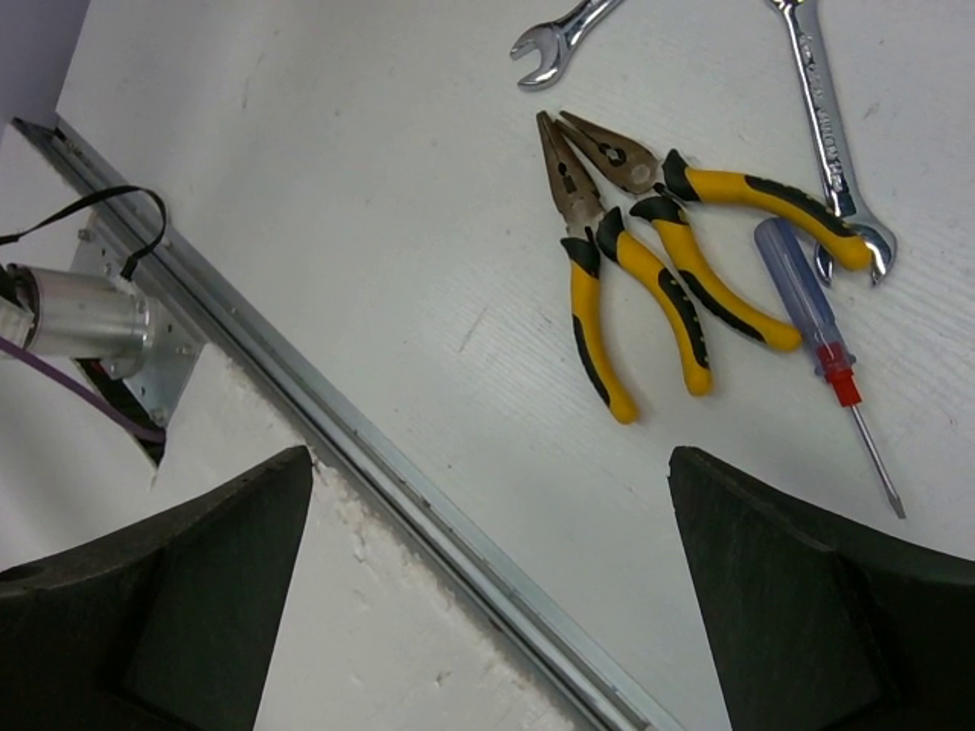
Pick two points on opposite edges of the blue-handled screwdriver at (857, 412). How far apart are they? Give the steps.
Physical size ≈ 12.9 cm
Edges: (768, 221), (906, 517)
Apparent size = √((906 - 768)² + (517 - 221)²) = 327 px
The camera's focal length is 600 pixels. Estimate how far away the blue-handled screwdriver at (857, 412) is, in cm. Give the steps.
Depth = focal length × physical size / apparent size = 600 × 12.9 / 327 = 23.7 cm
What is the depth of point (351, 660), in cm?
36.5
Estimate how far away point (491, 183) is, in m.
0.330
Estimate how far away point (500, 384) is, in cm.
32.5
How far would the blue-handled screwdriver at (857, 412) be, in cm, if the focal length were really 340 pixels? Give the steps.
Depth = focal length × physical size / apparent size = 340 × 12.9 / 327 = 13.4 cm
